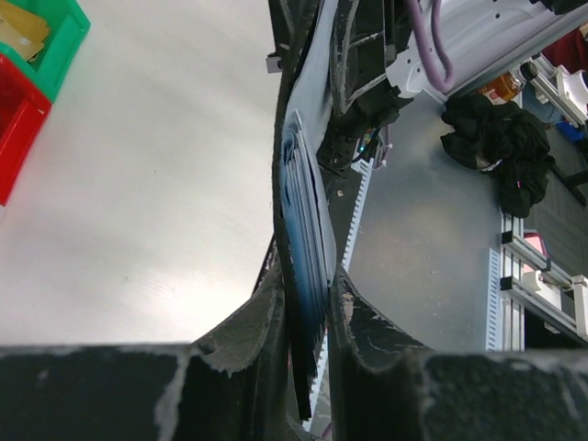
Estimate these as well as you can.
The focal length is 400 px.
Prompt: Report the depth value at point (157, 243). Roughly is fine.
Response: It's about 0.46 meters away.

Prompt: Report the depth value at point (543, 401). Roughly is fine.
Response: It's about 0.03 meters away.

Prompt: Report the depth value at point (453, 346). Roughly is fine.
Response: It's about 0.67 meters away.

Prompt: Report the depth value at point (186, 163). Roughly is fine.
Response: It's about 0.51 meters away.

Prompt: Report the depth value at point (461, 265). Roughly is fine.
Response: It's about 0.75 meters away.

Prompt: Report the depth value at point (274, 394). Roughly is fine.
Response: It's about 0.07 meters away.

